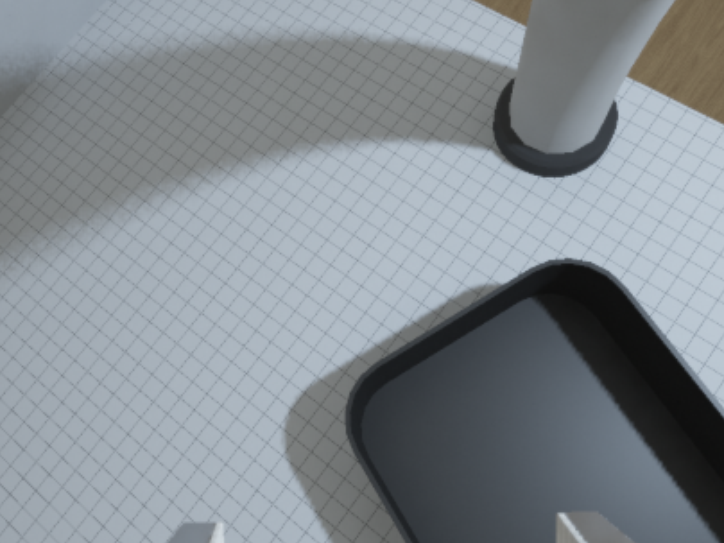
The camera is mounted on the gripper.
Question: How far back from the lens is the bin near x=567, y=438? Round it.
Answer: approximately 18 inches

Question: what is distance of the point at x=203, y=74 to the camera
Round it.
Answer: approximately 23 inches

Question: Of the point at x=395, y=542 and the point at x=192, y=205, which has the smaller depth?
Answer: the point at x=395, y=542

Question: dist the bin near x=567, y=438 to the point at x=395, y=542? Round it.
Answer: approximately 5 inches

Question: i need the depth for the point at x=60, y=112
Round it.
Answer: approximately 23 inches

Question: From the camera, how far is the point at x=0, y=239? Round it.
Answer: approximately 22 inches

